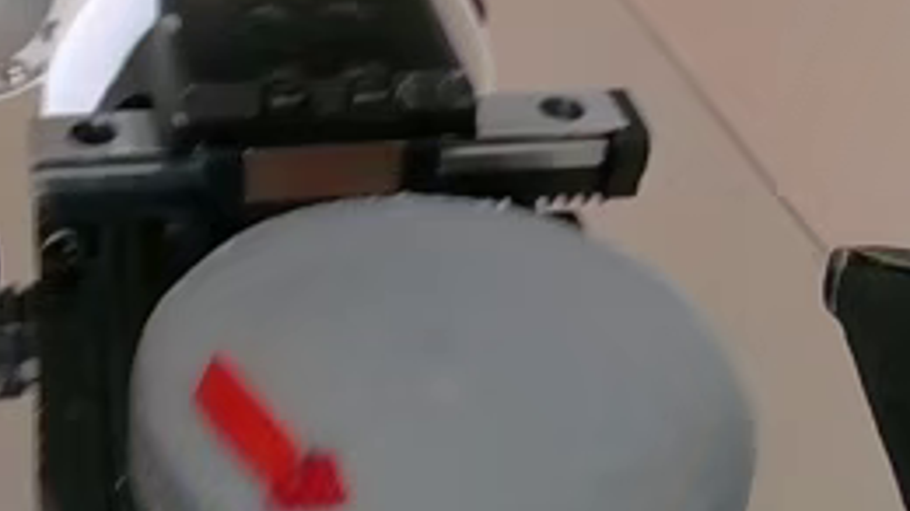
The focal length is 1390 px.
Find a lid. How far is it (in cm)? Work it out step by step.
Pixel: (439, 411)
Endpoints: (135, 424), (749, 475)
Size in pixels = sqrt((749 - 135)^2 + (475 - 424)^2) = 616 px
Actual size ≈ 4.4 cm
Distance = focal length * actual size / size in pixels = 1390 * 4.4 / 616 = 9.9 cm
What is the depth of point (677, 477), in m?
0.099
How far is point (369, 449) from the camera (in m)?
0.100
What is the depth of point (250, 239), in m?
0.122
